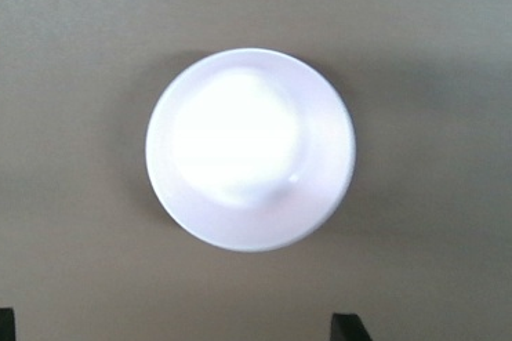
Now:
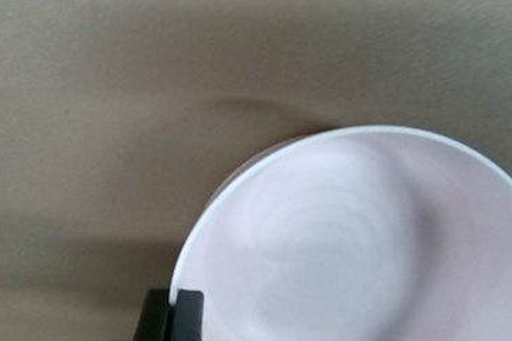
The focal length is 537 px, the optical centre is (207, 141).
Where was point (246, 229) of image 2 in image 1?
[200, 114]
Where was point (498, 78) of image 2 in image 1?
[334, 22]
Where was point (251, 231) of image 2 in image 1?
[203, 115]
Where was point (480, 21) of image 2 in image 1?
out of view
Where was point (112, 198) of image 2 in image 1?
[126, 100]
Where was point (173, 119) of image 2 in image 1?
[157, 54]
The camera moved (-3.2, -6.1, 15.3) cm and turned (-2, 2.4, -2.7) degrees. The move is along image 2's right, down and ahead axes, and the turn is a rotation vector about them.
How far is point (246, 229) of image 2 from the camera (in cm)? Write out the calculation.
Match in image 1: (200, 114)
Lens distortion: small
Corrected for the turn = (200, 114) rotated by (2, -2.4, 2.7) degrees = (179, 94)
Shift in y = 94 - 229 = -135 px
Pixels from centre = 94 - 141 = -47 px
Depth = (focal length * move down - pixels from centre * move ahead) / shift = (537 * (-6.1) - (-47) * 15.3) / (-135) = (-3275.7 - (-719.1)) / (-135) = -2556.6 / (-135) = 18.9 cm
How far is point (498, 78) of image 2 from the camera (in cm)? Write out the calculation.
Match in image 1: (334, 22)
Lens distortion: small
Corrected for the turn = (334, 22) rotated by (2, -2.4, 2.7) degrees = (317, 9)
Shift in x = 317 - 498 = -181 px
Pixels from centre = 317 - 207 = 110 px
Depth = (focal length * move right - pixels from centre * move ahead) / shift = (537 * (-3.2) - 110 * 15.3) / (-181) = (-1718.4 - 1683) / (-181) = -3401.4 / (-181) = 18.8 cm
